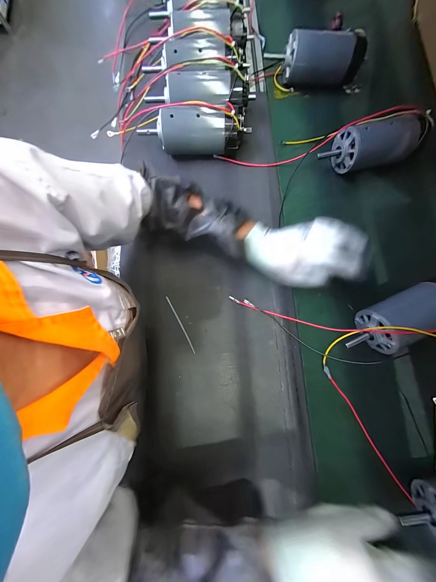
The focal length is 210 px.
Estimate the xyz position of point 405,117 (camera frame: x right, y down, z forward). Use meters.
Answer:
(0.350, -0.323, 0.393)

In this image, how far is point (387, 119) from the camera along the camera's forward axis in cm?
39.5

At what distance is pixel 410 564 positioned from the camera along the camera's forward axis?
20.3cm

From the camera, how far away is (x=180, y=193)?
1.101 feet

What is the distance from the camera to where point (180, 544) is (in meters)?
0.239

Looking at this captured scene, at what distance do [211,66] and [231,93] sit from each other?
0.061m

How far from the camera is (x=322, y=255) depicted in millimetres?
293

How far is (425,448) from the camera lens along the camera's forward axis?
373 mm

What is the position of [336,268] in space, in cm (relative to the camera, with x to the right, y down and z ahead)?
(16.6, -3.1, 29.4)

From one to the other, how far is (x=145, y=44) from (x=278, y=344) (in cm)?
74.2

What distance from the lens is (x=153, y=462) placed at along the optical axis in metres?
0.341

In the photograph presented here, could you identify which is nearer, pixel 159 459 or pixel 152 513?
pixel 152 513

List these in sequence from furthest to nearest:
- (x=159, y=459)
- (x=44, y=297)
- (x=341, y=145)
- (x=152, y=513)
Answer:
1. (x=341, y=145)
2. (x=159, y=459)
3. (x=152, y=513)
4. (x=44, y=297)

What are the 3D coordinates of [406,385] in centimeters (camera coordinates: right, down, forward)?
(35.1, 17.7, 39.3)

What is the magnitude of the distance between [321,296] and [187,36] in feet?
1.935

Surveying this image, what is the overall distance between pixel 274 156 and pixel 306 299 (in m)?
0.334

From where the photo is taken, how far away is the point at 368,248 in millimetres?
296

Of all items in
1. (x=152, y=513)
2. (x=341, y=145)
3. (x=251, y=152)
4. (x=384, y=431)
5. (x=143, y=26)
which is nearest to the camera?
(x=152, y=513)

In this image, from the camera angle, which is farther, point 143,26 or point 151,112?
point 143,26

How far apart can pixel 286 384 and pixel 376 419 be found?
0.181 m

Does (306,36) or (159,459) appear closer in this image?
(159,459)

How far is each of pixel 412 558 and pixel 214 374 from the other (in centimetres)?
28.9

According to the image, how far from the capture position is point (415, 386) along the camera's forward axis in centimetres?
38.9
